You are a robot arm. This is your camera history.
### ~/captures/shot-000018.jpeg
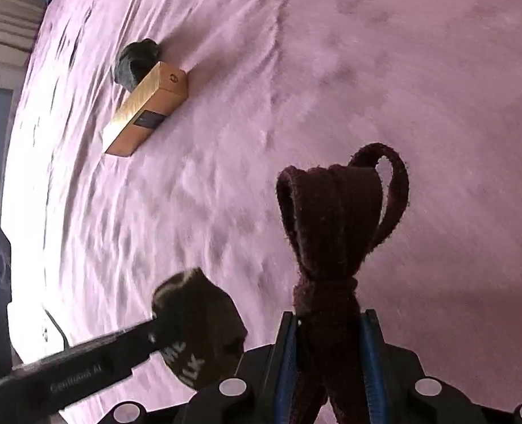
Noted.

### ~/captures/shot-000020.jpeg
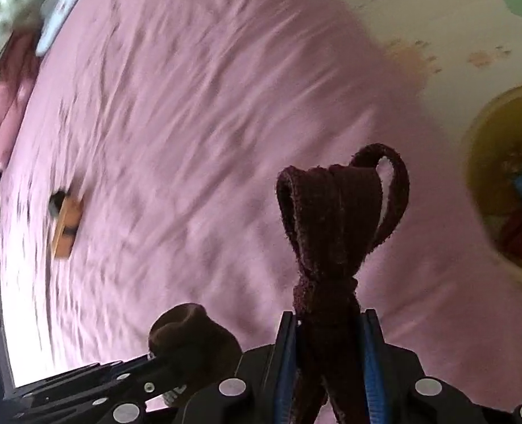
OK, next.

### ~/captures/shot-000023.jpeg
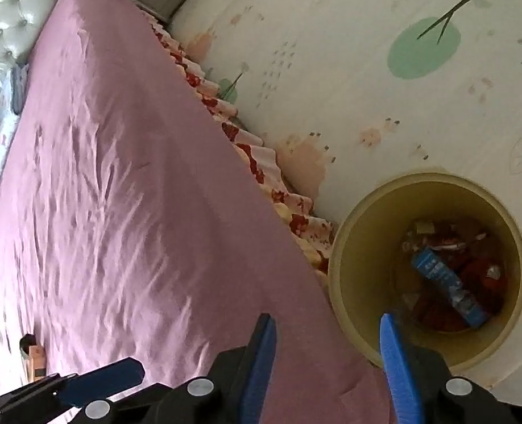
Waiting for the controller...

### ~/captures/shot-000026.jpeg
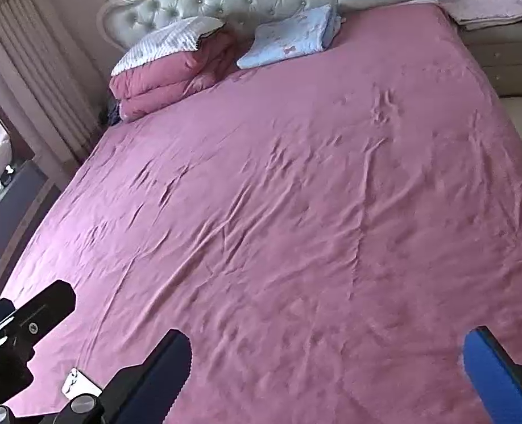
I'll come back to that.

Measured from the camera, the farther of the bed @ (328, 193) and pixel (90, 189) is pixel (90, 189).
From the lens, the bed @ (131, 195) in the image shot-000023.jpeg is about 42.0 centimetres away.
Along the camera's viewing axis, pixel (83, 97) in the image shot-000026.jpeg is 220.3 centimetres out.
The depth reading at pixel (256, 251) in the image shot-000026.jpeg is 71.9 centimetres.
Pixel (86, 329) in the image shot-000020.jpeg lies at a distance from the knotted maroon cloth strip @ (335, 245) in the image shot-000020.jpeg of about 57.7 centimetres.
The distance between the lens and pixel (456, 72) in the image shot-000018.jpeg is 16.3 centimetres.
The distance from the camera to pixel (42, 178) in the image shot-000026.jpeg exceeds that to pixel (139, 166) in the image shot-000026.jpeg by 62.5 centimetres.
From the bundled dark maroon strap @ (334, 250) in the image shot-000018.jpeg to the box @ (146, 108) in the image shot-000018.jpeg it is 27.9 centimetres.
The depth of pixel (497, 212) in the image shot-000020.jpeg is 56.0 centimetres.
